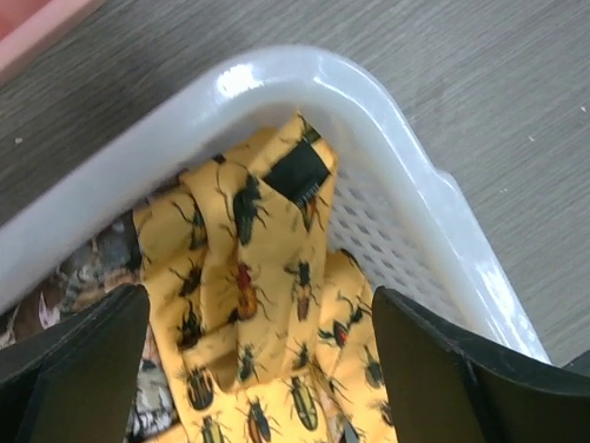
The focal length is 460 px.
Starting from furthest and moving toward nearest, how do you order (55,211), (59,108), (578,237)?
(578,237) → (59,108) → (55,211)

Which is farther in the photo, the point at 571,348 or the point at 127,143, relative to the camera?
the point at 571,348

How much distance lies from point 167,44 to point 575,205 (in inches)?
10.01

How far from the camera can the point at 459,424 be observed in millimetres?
83

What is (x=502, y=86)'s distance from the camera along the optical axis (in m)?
0.253

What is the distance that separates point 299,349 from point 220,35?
140 millimetres

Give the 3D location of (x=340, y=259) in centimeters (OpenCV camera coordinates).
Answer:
(2.0, 1.7, 20.8)

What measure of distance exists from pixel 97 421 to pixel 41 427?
0.027 meters

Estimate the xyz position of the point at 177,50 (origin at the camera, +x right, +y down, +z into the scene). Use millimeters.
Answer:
(-52, -76, 205)

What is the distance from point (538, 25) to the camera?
24.8 centimetres

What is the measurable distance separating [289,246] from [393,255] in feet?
0.161

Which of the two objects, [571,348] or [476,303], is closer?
[476,303]

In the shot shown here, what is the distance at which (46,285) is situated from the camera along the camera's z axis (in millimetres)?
159

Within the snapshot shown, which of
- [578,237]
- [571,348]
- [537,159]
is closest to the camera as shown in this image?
[537,159]

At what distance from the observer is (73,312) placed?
0.528ft

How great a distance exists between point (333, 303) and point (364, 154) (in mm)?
89

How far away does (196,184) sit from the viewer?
14.0 centimetres

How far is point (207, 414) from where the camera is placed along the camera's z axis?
0.692 ft

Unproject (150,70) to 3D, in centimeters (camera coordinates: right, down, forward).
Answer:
(-6.4, -6.7, 20.4)

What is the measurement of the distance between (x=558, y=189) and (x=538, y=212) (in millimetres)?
18

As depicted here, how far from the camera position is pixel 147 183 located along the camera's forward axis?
0.381 ft

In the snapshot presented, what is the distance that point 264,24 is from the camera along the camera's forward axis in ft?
0.694
